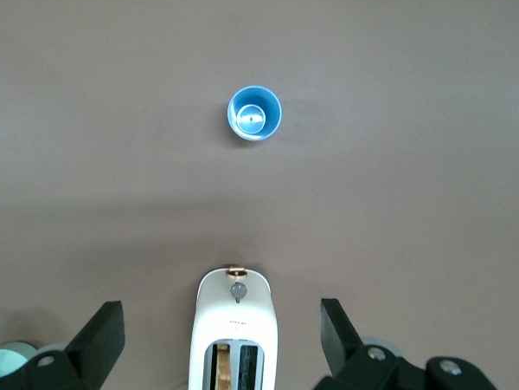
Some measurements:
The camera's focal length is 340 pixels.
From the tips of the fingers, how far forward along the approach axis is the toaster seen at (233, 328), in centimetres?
33.1
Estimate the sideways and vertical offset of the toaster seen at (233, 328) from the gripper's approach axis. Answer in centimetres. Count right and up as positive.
(-0.4, -20.5)
